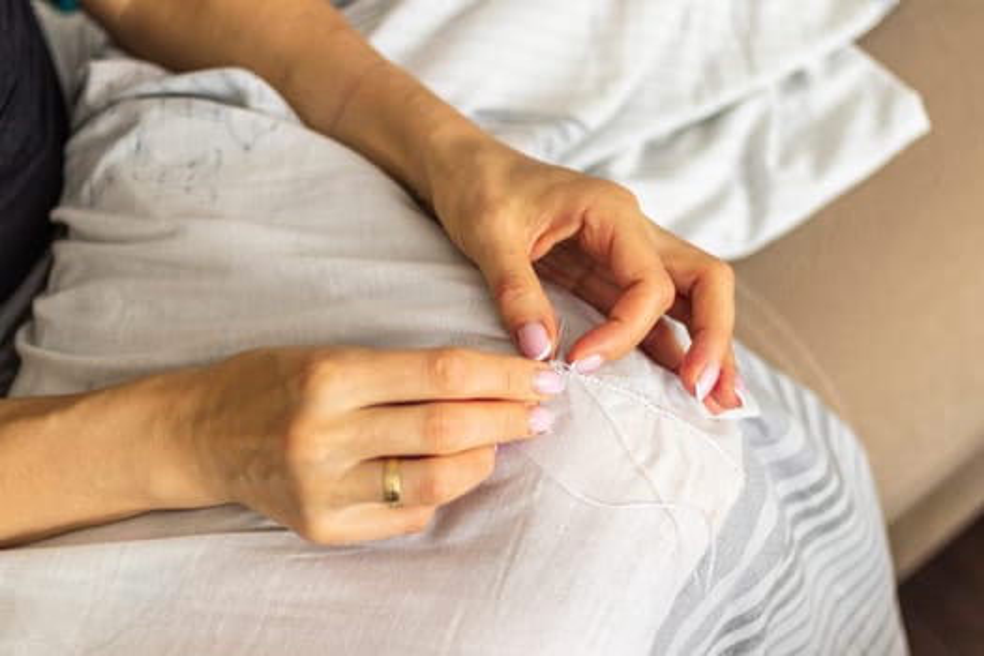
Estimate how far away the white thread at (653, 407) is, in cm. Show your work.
Opposite edges: (544, 361), (714, 561)
True span: about 15.2 cm
Apparent span = sqrt((714 - 544)^2 + (561 - 361)^2) = 262 px
Focal length: about 990 px
Distance from the camera = focal length * true span / apparent span = 990 * 15.2 / 262 = 57.4 cm
